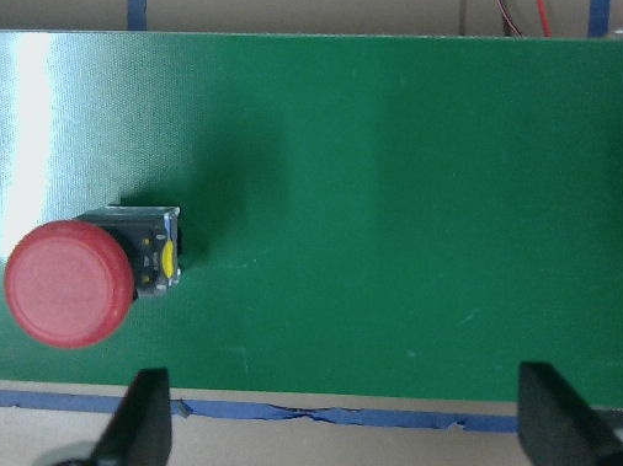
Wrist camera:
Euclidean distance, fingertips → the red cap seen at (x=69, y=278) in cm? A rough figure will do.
9 centimeters
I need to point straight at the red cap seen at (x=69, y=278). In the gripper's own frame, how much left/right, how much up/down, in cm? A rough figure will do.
left 8 centimeters, up 2 centimeters
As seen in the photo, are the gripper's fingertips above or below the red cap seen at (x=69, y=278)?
below
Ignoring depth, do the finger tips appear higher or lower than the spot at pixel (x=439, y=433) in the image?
higher
